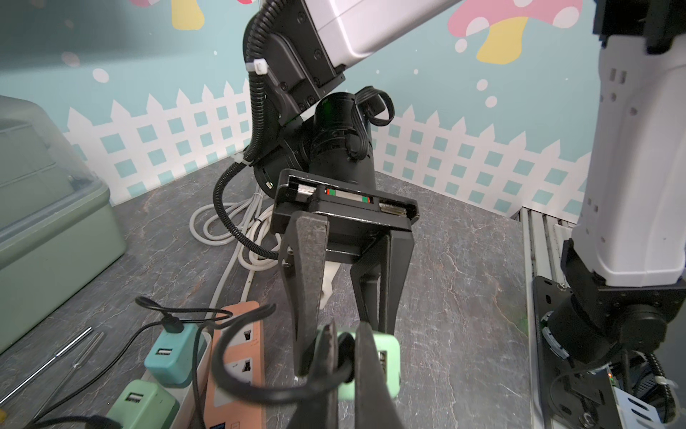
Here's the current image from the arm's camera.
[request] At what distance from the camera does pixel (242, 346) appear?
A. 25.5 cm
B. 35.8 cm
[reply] A
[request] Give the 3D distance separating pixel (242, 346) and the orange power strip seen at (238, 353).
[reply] 0.7 cm
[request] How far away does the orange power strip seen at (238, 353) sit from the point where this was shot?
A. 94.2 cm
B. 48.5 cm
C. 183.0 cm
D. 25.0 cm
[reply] D
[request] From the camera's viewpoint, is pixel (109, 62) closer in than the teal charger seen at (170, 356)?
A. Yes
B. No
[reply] B
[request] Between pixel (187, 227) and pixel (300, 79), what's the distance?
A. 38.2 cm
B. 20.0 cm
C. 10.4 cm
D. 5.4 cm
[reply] A
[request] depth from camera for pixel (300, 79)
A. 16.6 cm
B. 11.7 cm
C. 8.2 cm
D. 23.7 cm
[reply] A
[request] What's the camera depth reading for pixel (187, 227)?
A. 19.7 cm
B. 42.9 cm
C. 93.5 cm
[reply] B
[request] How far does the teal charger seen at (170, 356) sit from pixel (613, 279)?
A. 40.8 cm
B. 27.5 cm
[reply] A
